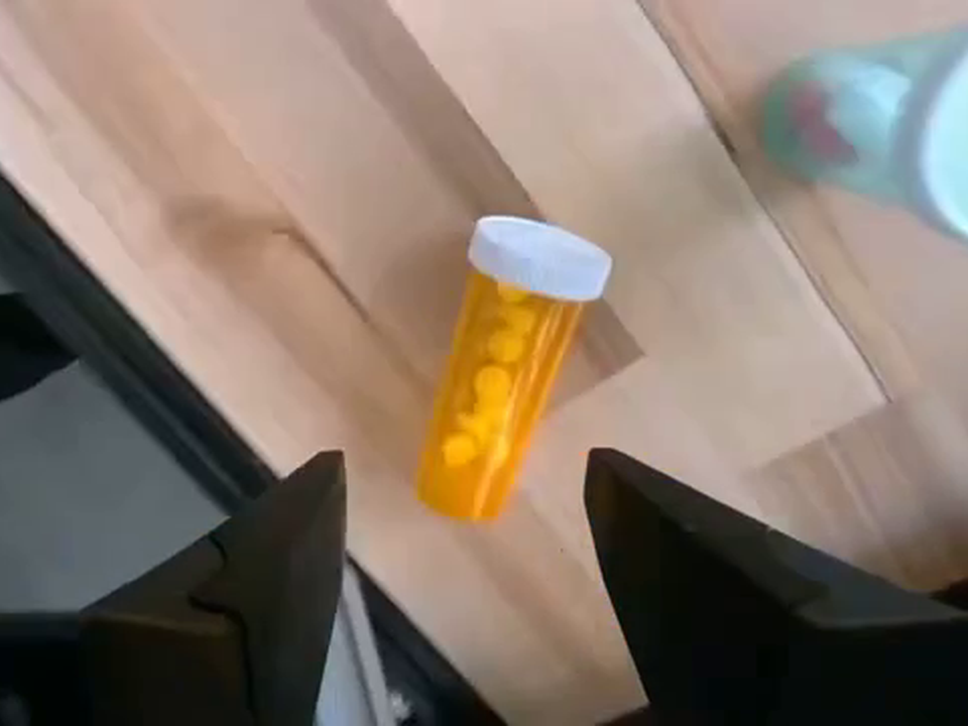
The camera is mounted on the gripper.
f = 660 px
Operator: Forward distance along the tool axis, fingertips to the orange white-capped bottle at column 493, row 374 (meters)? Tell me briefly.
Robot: Looks like 0.023 meters.
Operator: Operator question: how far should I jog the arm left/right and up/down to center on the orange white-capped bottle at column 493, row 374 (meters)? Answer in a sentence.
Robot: Move the gripper 0.005 meters right and 0.008 meters up.
